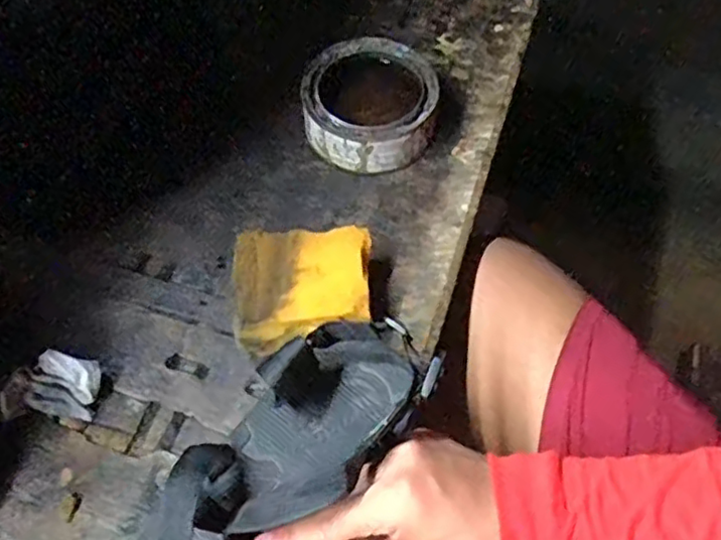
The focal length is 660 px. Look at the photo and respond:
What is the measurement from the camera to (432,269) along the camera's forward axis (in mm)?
467

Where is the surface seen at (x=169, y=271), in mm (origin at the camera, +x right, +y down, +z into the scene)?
(-135, 1, 467)

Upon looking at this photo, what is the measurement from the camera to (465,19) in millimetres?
571

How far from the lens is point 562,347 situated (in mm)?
463

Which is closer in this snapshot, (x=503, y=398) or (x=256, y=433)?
(x=256, y=433)

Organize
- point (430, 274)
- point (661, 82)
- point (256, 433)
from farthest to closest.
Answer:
point (661, 82) → point (430, 274) → point (256, 433)

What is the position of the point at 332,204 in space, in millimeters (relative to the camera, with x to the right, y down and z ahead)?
(-21, -49, 492)

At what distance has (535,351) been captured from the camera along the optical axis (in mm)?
463

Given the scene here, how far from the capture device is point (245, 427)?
38.4 cm

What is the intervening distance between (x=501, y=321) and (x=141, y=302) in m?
0.255

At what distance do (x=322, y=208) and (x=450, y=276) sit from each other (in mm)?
109

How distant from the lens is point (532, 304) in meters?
0.480

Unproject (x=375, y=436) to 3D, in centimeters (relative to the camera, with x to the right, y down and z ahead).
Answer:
(0.7, 8.5, 33.7)

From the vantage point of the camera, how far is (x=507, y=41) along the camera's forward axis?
56.2 cm

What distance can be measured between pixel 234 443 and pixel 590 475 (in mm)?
198

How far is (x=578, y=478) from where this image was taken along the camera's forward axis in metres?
0.353

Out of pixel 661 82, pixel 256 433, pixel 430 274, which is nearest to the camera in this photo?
pixel 256 433

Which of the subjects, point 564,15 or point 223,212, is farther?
point 564,15

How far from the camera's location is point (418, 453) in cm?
34.7

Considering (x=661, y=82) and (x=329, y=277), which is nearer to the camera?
(x=329, y=277)

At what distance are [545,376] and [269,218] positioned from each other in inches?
8.97

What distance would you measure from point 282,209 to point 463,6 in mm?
253

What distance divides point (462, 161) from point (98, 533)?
357 millimetres
